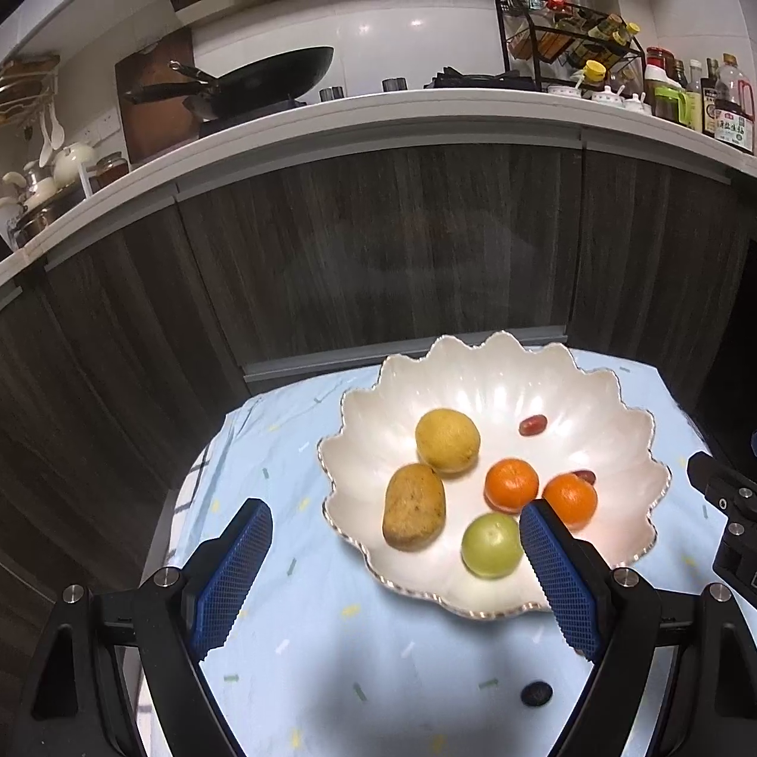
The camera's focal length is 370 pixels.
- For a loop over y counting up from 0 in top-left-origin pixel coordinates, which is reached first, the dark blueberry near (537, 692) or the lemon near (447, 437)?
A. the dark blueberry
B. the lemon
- B.
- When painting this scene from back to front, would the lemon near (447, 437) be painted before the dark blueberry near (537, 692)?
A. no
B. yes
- B.
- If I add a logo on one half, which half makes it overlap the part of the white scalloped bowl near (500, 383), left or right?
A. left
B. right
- B.
